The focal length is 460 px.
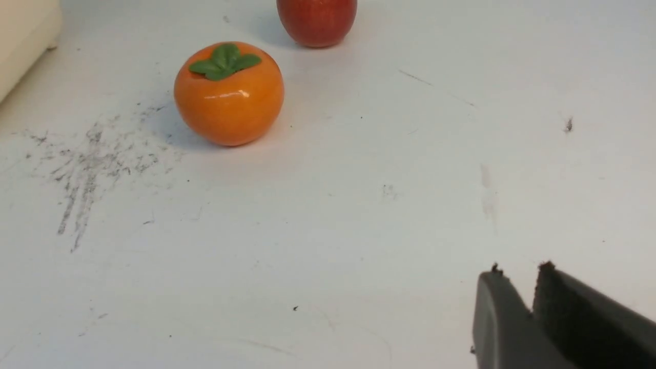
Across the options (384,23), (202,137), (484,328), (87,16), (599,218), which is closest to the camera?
(484,328)

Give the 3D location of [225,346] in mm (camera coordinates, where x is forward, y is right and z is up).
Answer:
(245, -59, -81)

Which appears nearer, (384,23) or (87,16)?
(384,23)

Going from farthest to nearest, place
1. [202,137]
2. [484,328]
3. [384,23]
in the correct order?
1. [384,23]
2. [202,137]
3. [484,328]

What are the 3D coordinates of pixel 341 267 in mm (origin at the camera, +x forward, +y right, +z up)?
(277, 2, -44)

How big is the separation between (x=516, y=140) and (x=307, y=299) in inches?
7.94

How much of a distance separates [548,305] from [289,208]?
0.761 feet

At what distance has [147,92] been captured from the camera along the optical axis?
0.450 metres

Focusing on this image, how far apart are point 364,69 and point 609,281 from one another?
28.4 centimetres

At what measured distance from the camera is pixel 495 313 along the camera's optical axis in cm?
9.0

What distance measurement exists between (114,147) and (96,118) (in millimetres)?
57

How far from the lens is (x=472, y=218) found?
0.297 meters

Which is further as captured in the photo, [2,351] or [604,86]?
[604,86]

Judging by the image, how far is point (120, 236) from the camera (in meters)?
0.311

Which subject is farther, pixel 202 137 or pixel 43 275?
pixel 202 137

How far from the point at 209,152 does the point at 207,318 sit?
15.5 centimetres

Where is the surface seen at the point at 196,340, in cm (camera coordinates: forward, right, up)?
(24.9, -7.6, -7.9)

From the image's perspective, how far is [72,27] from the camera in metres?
0.584

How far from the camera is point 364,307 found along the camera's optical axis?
0.255 meters

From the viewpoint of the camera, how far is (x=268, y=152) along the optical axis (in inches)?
14.36

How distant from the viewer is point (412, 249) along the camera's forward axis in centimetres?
28.3

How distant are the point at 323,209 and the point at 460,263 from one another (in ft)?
0.317

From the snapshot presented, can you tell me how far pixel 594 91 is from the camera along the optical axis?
1.278ft
